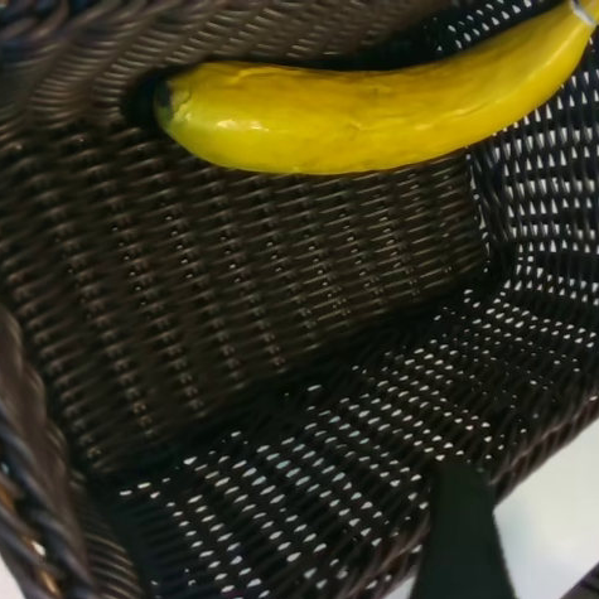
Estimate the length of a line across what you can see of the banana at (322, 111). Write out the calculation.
True size ≈ 13.3 cm
Edge pixels: (173, 137), (575, 68)
Size in pixels = √((575 − 173)² + (137 − 68)²) = 408 px
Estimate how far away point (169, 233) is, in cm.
20.4
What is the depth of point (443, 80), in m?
0.21
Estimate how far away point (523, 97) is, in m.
0.21
